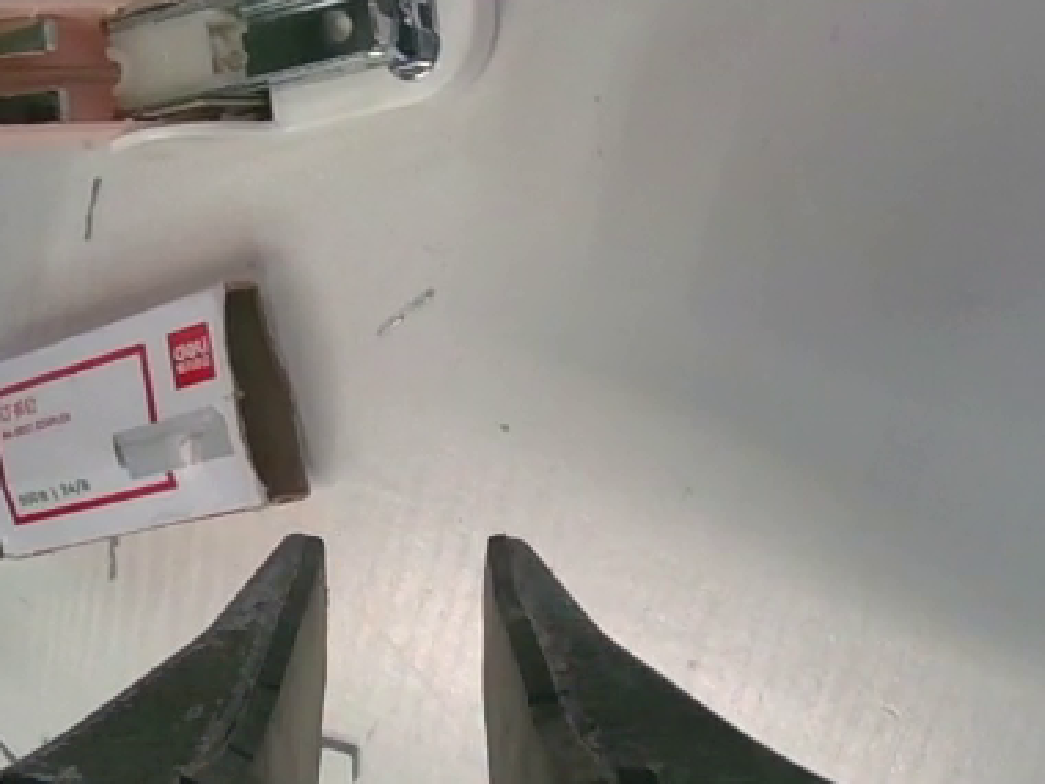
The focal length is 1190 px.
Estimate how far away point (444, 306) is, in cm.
19.1
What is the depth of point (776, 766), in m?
0.080
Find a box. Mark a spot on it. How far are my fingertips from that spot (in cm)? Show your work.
Where the fingertips would meet: pixel (402, 558), depth ≈ 14.9 cm
Box: pixel (119, 433), depth ≈ 21.1 cm
Forward = object depth - fingertip depth = 21.1 - 14.9 = 6.2 cm
Right of the fingertips ≈ -5.1 cm
Down from the fingertips ≈ -1.5 cm
Distance = sqrt(forward^2 + right^2 + down^2) = sqrt(6.2^2 + (-5.1)^2 + (-1.5)^2) = 8.2 cm
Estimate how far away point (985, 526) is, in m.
0.156
